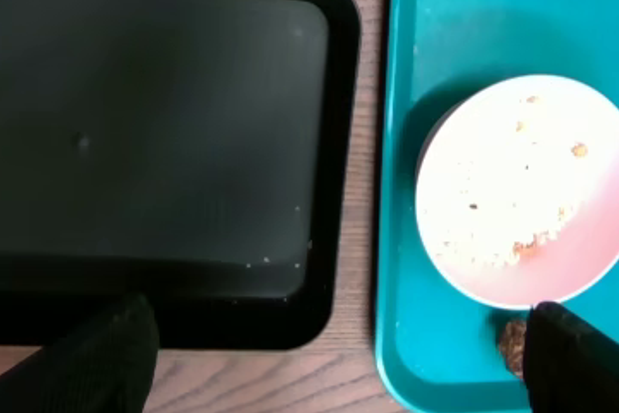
Query: After a quarter turn to the right, which edge would the black tray at (76,119) be closer to, the bottom or top?
Result: top
Query: If the small brown food scrap at (510,338) were reflected across the gripper in the camera view, which side of the gripper would it end up on, left or right?
Result: left
